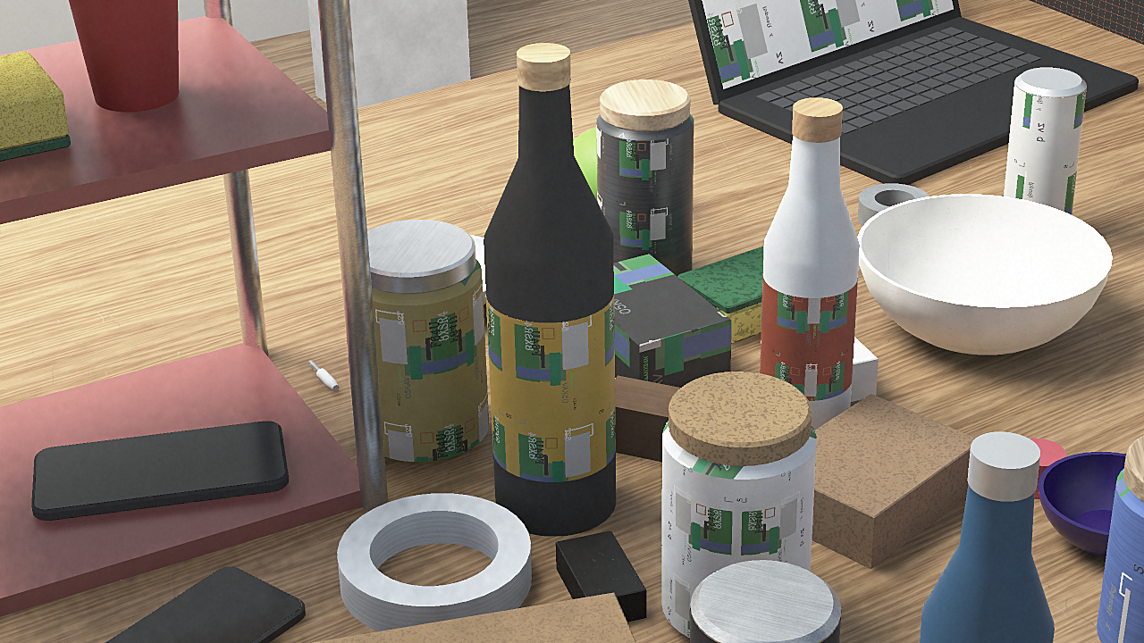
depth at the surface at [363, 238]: 1.15m
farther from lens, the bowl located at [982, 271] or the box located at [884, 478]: the bowl
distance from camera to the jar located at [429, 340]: 1.23m
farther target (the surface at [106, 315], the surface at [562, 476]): the surface at [106, 315]
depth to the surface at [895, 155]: 1.66m
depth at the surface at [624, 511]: 1.23m
